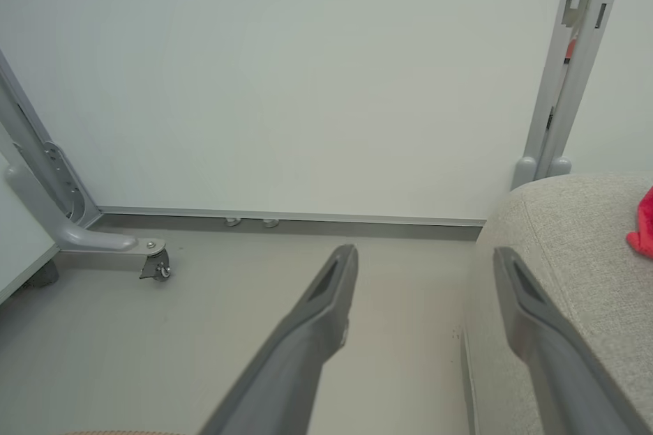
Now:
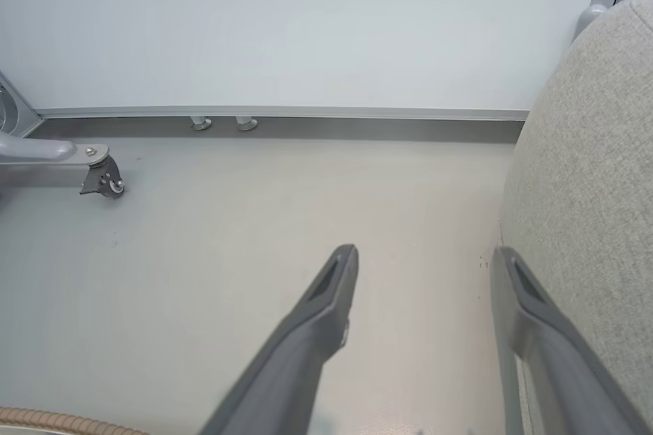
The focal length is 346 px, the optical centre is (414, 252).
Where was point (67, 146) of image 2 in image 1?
[131, 240]
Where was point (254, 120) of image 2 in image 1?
[276, 220]
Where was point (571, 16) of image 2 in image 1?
[510, 162]
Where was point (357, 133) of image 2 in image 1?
[357, 232]
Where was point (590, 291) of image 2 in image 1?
[491, 346]
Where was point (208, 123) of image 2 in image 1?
[238, 220]
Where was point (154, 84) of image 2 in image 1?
[205, 196]
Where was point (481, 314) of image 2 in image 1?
[450, 373]
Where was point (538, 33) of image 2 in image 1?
[486, 174]
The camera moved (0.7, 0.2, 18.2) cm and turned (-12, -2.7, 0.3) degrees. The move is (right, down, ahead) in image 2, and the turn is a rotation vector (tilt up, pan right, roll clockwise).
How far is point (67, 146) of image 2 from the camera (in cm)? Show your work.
Match in image 1: (131, 240)
Lens distortion: too large to triangulate
Depth ≈ 55.7 cm
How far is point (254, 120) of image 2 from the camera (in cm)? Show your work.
Match in image 1: (276, 220)
Lens distortion: small
With the camera's turn undone = (276, 220) rotated by (12, 2.7, -0.3) degrees = (289, 146)
Shift in x = 289 − 254 = 35 px
Pixels from centre = 289 − 414 = -125 px
Depth = (focal length × move right − pixels from centre × move ahead) / shift = (346 × 0.7 − (-125) × 18.2) / 35 = (242.2 − (-2275)) / 35 = 2517.2 / 35 = 71.9 cm
